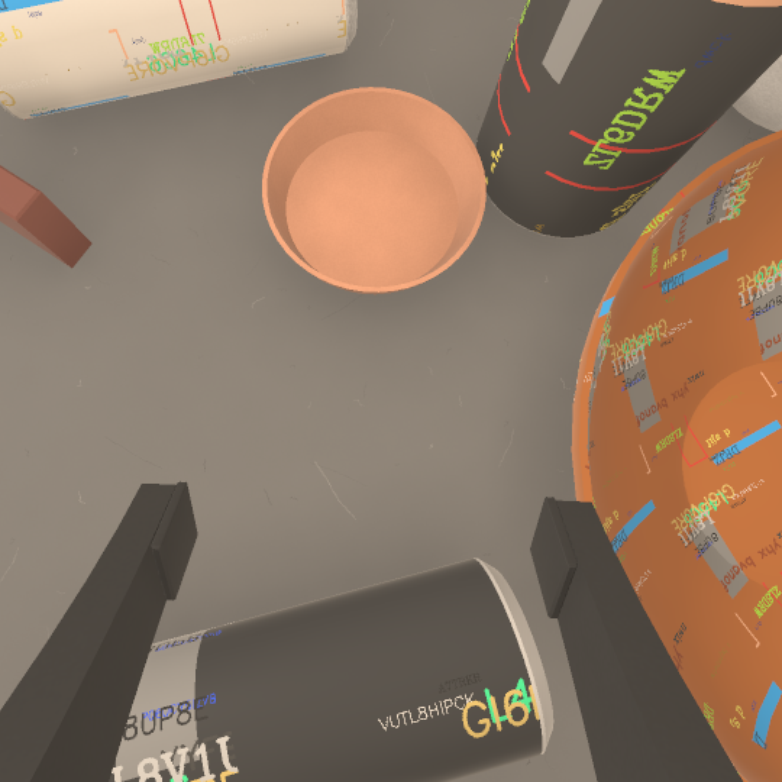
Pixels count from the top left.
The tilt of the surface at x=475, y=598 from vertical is 43°.
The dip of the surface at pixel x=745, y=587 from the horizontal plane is 29°.
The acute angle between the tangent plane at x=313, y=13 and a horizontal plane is 72°.
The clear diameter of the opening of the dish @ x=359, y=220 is 7.6 centimetres.
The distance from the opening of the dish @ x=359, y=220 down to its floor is 1.5 centimetres.
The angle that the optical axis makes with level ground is 78°.
